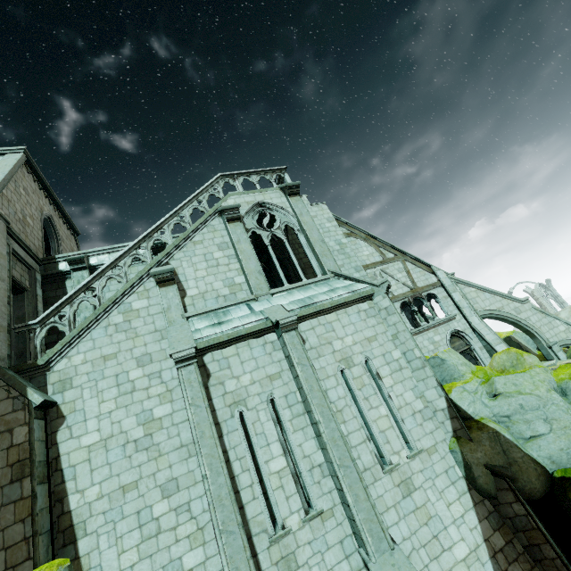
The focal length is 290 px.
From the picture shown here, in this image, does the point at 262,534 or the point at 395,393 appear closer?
the point at 262,534

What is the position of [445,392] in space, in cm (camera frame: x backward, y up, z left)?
(-953, -356, -535)

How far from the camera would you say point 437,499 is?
7.95m

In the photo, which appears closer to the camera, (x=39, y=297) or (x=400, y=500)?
(x=400, y=500)

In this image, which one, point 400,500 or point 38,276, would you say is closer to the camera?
point 400,500

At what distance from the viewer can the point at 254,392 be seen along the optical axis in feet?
27.3

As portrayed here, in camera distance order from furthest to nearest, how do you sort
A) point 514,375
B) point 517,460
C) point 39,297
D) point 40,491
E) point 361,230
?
point 361,230
point 39,297
point 514,375
point 517,460
point 40,491

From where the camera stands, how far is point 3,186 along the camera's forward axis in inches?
431

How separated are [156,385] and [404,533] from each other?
7.93 meters

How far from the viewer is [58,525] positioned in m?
6.93

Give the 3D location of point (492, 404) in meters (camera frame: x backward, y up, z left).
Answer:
(-9.31, -3.89, -6.74)

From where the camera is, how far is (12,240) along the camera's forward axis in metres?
10.5

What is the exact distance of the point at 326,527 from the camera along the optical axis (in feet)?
23.5

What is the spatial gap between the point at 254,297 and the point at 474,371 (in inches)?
330

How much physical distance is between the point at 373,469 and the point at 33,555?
8124 millimetres

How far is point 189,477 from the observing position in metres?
7.89

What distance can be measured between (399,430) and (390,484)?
1563mm

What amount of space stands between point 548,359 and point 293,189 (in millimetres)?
17958

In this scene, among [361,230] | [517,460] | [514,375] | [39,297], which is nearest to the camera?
[517,460]

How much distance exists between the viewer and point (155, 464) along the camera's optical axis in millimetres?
7879

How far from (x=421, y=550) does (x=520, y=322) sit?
50.5 feet

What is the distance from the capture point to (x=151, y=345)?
9.33 metres

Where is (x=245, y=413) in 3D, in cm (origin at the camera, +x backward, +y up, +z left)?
(-802, -359, 111)
